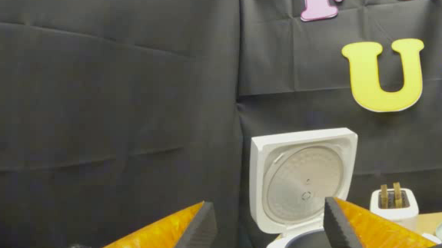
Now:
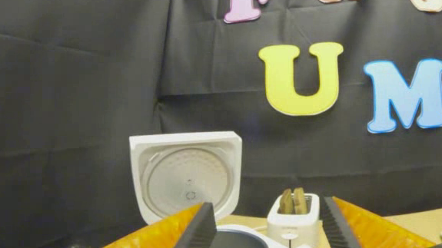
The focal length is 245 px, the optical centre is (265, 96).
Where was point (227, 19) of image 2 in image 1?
[304, 17]
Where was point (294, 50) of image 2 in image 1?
[377, 47]
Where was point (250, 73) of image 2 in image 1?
[334, 70]
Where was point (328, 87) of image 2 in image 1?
[412, 83]
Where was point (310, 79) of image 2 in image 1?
[395, 75]
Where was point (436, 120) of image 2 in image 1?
out of view
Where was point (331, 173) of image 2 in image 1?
[416, 168]
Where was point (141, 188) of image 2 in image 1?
[261, 189]
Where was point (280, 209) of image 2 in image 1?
[381, 204]
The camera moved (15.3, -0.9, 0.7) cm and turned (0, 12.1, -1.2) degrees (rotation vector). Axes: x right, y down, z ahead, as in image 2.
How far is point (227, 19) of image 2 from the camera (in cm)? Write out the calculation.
Same point in image 1: (304, 17)
Lens distortion: too large to triangulate
Depth by eye ≈ 119.9 cm
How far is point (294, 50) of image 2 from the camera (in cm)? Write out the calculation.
Same point in image 1: (377, 47)
Lens distortion: too large to triangulate
Depth by eye ≈ 104.1 cm
